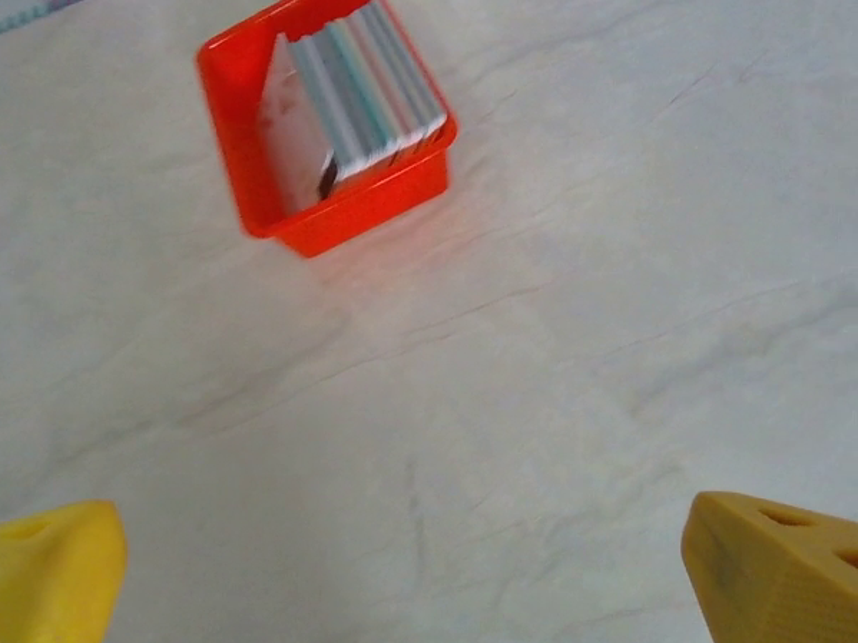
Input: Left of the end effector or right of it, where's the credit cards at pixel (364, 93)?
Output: Left.
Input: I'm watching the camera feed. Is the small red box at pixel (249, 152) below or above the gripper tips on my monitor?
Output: The small red box at pixel (249, 152) appears above the gripper tips in the frame.
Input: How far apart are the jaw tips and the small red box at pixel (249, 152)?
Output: I estimate 23 cm.
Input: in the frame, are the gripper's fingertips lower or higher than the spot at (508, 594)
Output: The gripper's fingertips are higher in the frame.
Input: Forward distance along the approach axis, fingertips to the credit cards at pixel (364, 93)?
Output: 18 cm in the pointing direction.
